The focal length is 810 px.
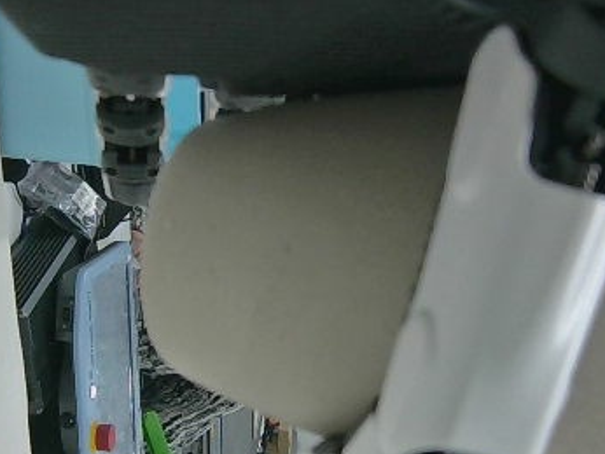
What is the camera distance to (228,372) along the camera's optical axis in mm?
113

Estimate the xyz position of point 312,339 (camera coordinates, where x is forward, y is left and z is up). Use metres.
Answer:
(0.103, -0.001, -0.014)

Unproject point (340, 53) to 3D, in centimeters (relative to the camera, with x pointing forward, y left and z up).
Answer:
(9.6, -0.4, 2.0)

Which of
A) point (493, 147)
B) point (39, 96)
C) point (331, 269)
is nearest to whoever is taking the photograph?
point (493, 147)

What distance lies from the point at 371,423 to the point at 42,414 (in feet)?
2.47

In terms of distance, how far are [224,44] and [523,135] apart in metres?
0.04

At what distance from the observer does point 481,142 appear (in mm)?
80

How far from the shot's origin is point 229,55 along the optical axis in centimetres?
9.8

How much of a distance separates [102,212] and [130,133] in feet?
2.55

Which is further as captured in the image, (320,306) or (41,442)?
(41,442)

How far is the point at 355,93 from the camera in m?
0.11

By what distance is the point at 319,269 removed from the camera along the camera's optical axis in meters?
0.10

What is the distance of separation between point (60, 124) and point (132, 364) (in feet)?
1.44

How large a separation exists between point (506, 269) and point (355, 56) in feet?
0.11

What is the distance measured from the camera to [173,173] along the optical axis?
117mm

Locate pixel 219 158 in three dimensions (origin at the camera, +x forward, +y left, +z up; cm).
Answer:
(11.4, 1.2, 1.0)

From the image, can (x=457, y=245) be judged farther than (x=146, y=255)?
No

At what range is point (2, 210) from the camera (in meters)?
0.62

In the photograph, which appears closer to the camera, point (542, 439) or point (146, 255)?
point (542, 439)

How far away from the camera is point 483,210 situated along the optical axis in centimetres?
8.0

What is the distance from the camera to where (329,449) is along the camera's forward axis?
0.11 m

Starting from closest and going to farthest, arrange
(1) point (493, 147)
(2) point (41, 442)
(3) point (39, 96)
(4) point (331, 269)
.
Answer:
1. (1) point (493, 147)
2. (4) point (331, 269)
3. (3) point (39, 96)
4. (2) point (41, 442)
